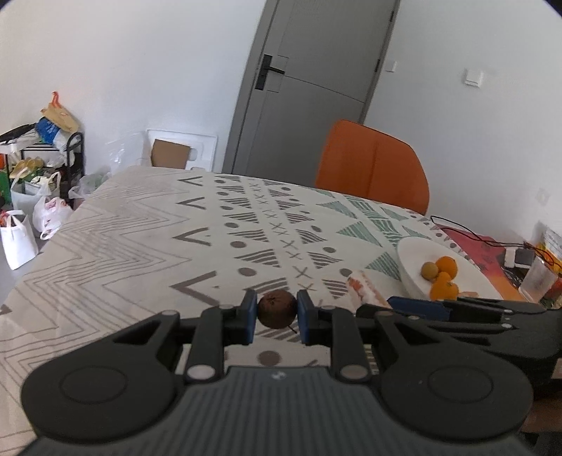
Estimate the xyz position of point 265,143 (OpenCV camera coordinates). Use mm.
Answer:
(-85, -592, 1640)

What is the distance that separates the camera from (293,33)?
126.5 cm

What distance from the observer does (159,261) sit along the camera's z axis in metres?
0.239

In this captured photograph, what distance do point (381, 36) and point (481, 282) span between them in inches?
72.44

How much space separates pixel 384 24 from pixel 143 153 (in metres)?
1.850

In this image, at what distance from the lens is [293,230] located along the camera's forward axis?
0.357m

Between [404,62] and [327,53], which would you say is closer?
[404,62]

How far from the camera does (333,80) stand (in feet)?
4.875

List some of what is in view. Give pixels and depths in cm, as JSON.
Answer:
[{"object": "grey door", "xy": [309, 88], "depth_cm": 149.2}, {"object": "orange chair", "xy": [372, 168], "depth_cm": 84.7}, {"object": "small dark brown round fruit", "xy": [276, 309], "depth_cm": 12.7}, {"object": "patterned tablecloth", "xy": [141, 225], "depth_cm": 27.9}]

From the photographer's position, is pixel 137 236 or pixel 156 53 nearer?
pixel 137 236

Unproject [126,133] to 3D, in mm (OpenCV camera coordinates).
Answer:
(-965, -641, 1377)

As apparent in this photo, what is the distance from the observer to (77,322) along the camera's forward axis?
15.0 cm

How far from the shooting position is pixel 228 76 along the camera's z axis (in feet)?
4.458

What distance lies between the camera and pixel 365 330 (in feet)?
0.298

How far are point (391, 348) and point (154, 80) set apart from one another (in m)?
1.717

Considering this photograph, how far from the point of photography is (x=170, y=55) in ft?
3.906

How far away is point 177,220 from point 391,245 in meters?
0.333

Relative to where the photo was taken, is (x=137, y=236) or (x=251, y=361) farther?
(x=137, y=236)
